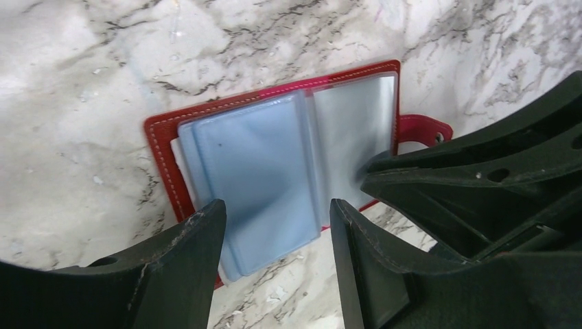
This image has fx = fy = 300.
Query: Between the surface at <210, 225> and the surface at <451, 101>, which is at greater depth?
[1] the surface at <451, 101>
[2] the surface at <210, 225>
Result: 1
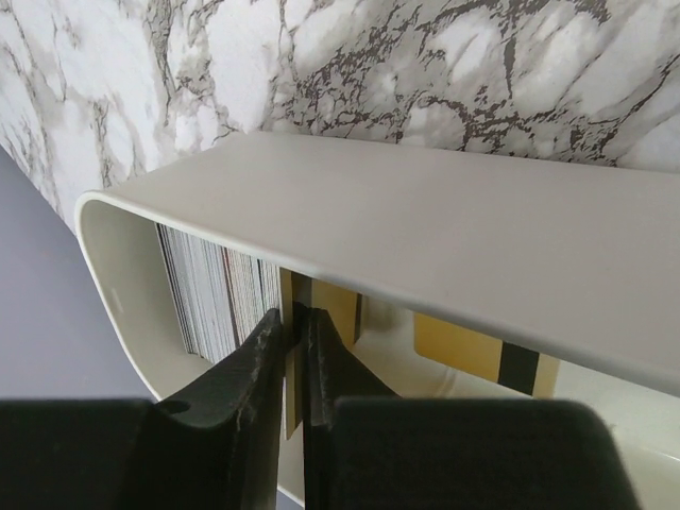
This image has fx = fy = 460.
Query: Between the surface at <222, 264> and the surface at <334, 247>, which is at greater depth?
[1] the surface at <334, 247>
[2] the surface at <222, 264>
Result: 2
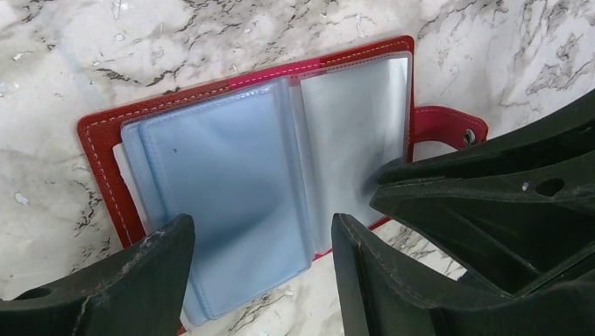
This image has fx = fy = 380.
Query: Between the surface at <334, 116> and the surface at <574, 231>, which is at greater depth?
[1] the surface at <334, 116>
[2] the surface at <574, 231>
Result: 1
